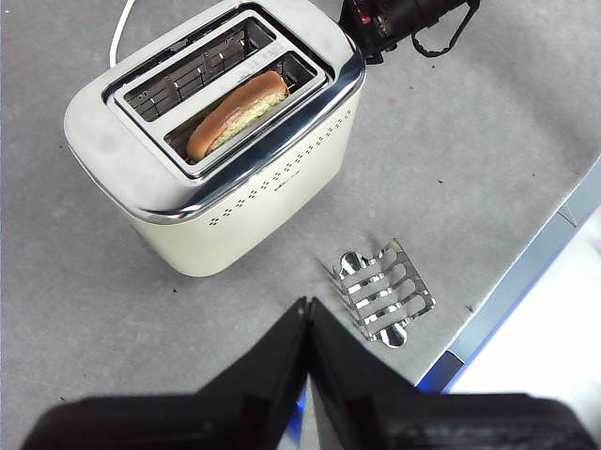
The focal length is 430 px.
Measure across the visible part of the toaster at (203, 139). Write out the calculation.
Physical span: about 24.5 cm
Edge pixels: (118, 206), (342, 32)
Apparent span = sqrt((342 - 118)^2 + (206 - 32)^2) = 284 px
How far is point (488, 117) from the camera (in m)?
0.58
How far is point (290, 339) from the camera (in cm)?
10.0
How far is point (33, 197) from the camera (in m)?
0.50
